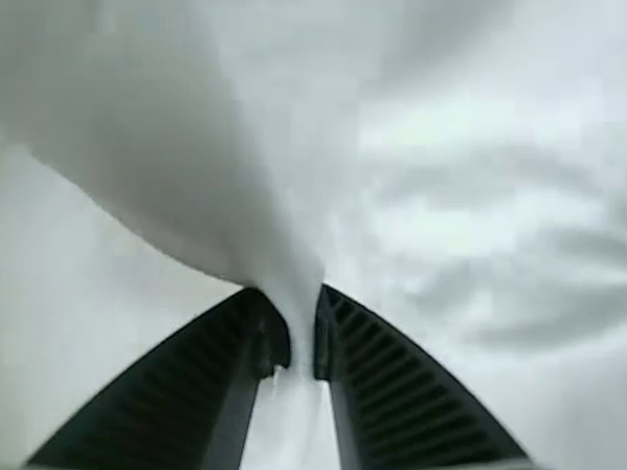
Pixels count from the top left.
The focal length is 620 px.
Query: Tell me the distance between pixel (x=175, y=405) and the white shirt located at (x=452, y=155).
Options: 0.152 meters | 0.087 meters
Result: 0.087 meters
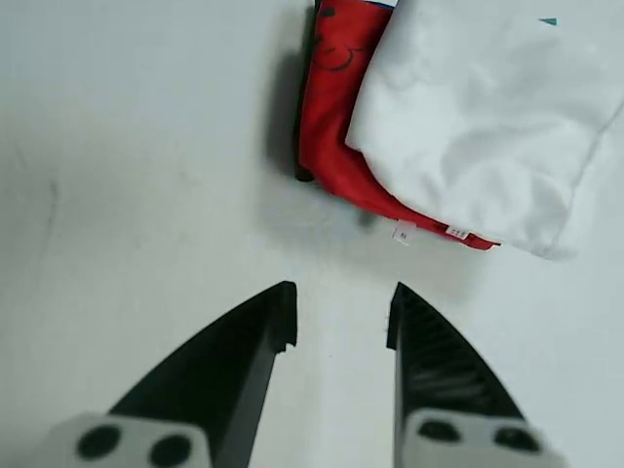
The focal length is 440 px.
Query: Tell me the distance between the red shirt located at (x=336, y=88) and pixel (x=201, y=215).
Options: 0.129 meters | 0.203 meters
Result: 0.129 meters
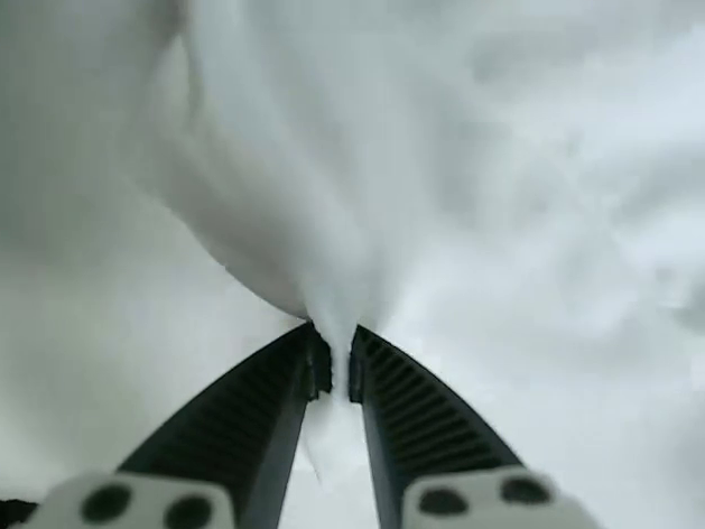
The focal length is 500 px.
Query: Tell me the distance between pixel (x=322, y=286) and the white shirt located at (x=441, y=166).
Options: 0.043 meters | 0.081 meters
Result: 0.043 meters
